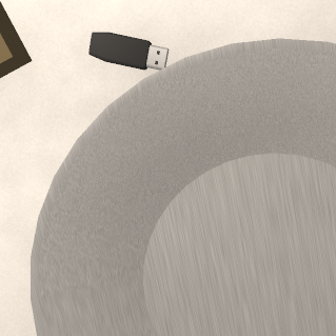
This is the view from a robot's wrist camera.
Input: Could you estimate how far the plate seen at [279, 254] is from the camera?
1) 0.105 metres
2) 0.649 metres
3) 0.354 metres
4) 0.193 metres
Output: 4
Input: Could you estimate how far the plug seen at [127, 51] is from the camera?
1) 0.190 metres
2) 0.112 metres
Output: 1
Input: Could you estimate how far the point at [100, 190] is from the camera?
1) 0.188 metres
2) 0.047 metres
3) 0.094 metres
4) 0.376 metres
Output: 1
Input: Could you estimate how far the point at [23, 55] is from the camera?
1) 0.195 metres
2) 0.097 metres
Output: 1
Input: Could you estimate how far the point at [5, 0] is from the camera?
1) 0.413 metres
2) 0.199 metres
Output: 2
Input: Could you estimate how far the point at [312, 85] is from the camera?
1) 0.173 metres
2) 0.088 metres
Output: 1
